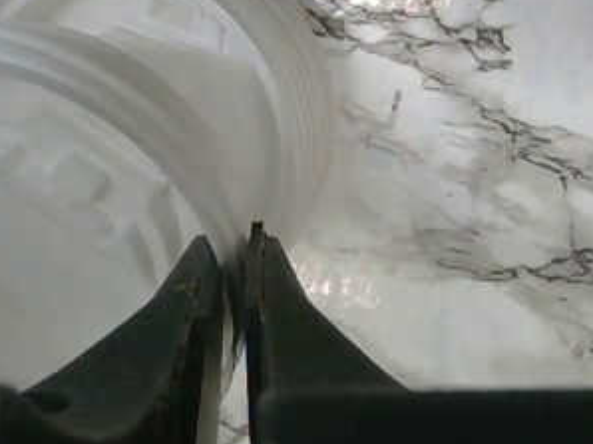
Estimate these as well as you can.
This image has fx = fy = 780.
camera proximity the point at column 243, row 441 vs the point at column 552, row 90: The point at column 552, row 90.
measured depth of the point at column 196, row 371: 0.100 metres.
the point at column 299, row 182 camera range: 0.199 metres.
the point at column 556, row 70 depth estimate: 0.202 metres.
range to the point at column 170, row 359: 0.090 metres.
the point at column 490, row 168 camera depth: 0.211 metres.
